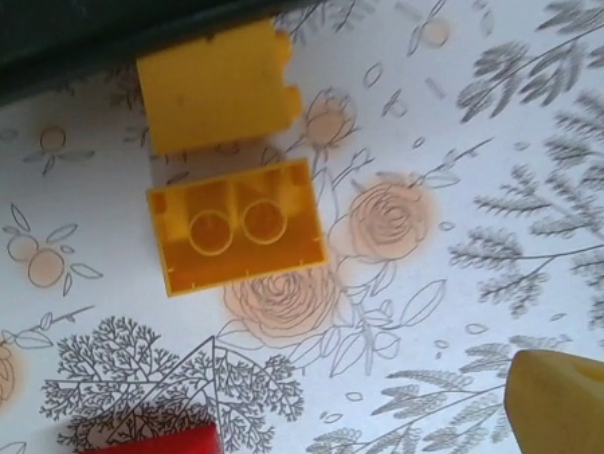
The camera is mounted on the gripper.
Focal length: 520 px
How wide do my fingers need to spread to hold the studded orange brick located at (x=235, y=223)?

Roughly 0.031 m

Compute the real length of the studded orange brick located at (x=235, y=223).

Roughly 0.047 m

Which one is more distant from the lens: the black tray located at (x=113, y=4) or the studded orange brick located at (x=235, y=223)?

The studded orange brick

